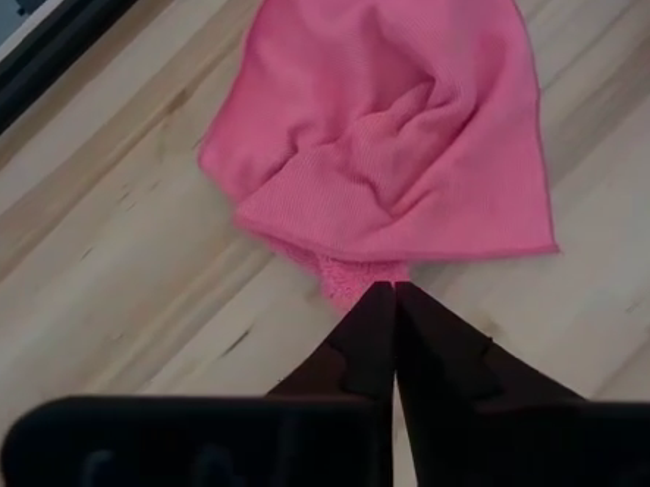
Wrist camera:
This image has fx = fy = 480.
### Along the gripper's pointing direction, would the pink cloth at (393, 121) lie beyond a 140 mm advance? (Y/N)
Y.

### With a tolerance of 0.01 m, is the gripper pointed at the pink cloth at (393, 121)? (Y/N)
N.

